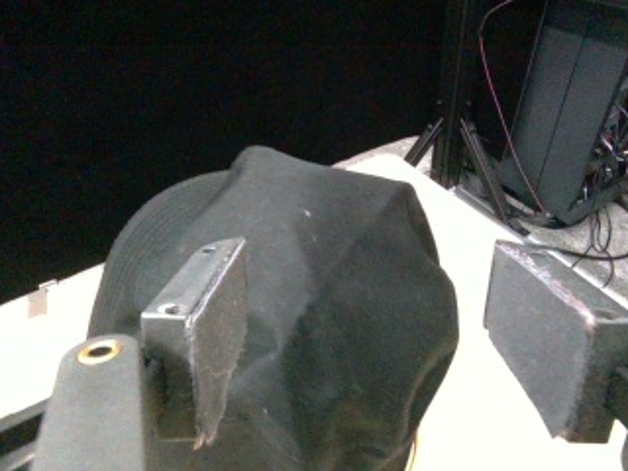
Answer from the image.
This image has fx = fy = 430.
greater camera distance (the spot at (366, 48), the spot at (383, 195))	The spot at (366, 48)
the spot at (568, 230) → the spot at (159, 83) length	132.1 cm
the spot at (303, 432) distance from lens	16.3 cm
